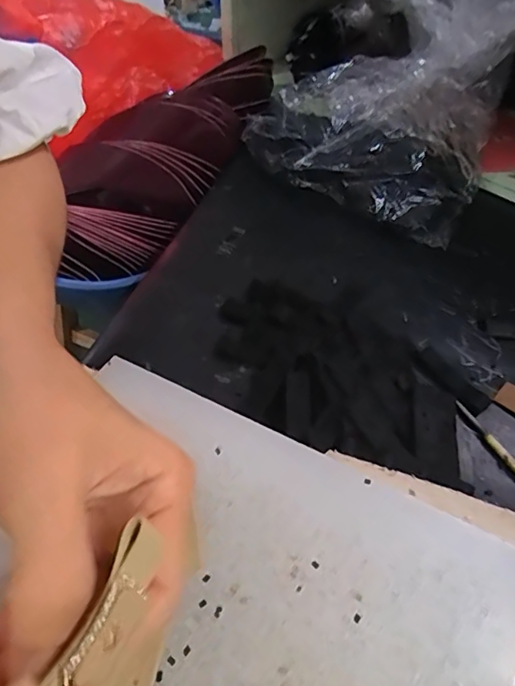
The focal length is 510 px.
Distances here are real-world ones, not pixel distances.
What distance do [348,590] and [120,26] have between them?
0.54 meters

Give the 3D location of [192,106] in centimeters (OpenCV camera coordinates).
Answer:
(-6.9, -25.3, 52.3)

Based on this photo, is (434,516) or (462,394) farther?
(462,394)

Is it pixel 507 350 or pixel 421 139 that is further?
pixel 421 139

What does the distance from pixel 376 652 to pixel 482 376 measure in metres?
0.22

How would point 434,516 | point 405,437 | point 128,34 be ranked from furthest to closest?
point 128,34
point 405,437
point 434,516

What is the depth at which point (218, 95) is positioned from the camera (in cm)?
53.3

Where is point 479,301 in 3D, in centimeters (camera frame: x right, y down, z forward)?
(18.9, -3.6, 42.7)

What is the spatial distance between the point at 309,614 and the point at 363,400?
0.457 ft

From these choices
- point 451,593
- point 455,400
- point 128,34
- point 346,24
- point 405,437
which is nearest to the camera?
point 451,593

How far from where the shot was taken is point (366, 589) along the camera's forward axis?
24.5cm

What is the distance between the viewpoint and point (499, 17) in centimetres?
37.7

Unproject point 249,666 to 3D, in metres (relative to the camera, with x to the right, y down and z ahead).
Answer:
(-0.004, 0.136, 0.225)

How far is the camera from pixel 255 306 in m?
0.40

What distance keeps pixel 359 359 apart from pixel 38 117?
0.26m

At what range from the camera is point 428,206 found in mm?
466

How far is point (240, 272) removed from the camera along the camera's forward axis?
1.412ft

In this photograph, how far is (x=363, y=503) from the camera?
27.2cm

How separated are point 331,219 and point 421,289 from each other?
0.387 feet

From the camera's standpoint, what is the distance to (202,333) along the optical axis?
405 mm

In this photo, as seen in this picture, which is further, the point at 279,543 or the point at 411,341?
the point at 411,341

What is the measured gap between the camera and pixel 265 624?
0.771 ft

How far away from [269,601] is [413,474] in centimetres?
11.7
